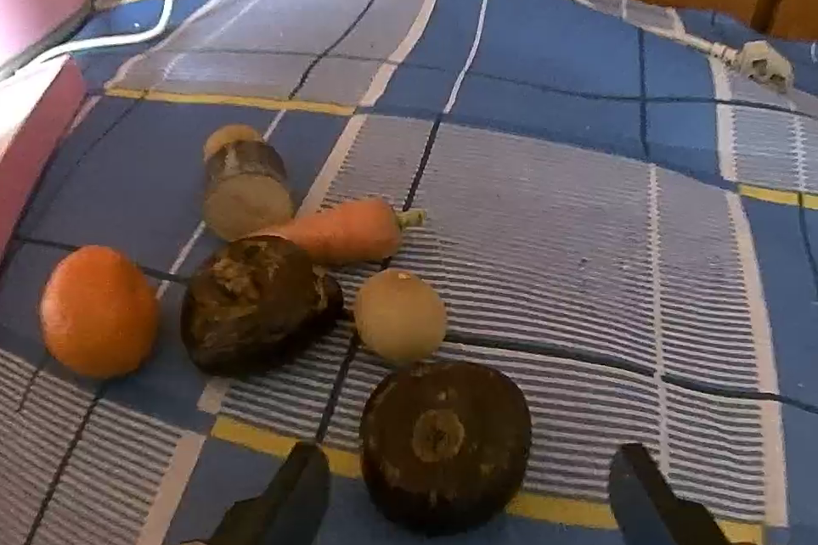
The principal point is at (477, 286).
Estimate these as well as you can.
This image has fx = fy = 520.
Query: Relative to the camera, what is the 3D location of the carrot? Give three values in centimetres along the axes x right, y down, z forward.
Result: [-3.7, -2.4, 15.9]
